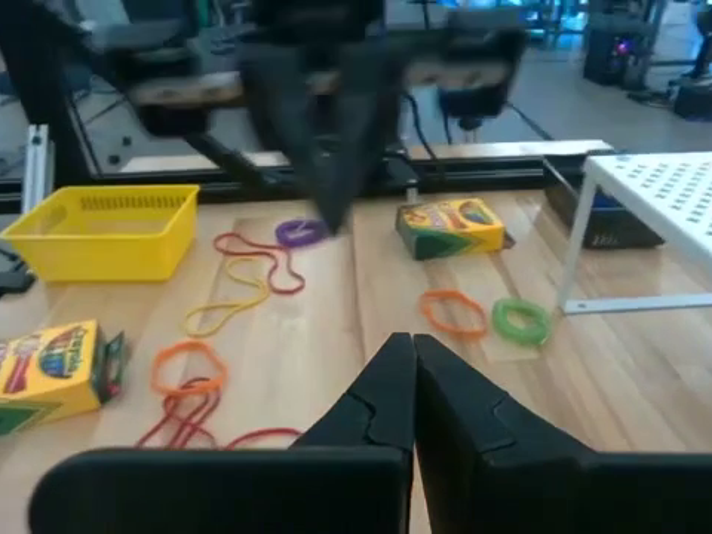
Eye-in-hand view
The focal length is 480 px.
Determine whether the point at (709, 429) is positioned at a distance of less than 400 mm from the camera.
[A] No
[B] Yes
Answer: [B]
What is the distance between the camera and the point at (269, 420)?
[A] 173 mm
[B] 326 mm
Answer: [B]
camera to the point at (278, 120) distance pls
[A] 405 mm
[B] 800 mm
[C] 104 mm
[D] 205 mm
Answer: [D]
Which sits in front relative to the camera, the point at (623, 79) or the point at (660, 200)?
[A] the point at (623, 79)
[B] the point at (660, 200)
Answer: [B]
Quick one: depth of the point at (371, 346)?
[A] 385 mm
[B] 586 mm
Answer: [A]
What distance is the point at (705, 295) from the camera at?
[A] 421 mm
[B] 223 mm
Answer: [A]
